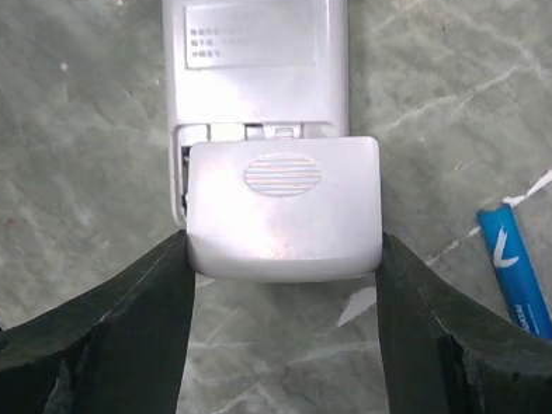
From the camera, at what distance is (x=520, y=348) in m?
0.072

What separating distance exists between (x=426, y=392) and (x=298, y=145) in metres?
0.071

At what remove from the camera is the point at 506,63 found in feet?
0.521

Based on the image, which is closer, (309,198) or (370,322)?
(309,198)

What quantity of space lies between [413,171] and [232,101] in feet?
0.195

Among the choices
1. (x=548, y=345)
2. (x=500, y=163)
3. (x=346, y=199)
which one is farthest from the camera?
(x=500, y=163)

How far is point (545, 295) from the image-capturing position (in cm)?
16.7

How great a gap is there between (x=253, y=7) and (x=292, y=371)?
11.7cm

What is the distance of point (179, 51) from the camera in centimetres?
16.0

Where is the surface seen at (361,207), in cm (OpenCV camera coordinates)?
(2.1, 0.0, 13.6)

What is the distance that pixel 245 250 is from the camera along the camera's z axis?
0.137 metres

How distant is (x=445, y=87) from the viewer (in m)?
0.164

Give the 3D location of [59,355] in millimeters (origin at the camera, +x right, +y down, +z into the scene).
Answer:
(-27, 19, 72)

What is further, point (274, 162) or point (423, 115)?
point (423, 115)

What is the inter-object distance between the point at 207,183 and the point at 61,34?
0.089 meters

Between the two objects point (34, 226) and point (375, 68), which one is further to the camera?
point (34, 226)

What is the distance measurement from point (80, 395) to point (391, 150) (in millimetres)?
119

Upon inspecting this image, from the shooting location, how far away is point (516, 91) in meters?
0.160

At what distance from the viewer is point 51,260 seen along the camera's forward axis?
200 mm

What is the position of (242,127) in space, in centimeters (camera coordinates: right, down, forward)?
(-1.0, -2.3, 16.1)

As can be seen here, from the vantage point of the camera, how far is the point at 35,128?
193mm

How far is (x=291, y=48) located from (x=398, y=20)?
36mm

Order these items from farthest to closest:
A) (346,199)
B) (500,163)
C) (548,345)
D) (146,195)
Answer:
1. (146,195)
2. (500,163)
3. (346,199)
4. (548,345)
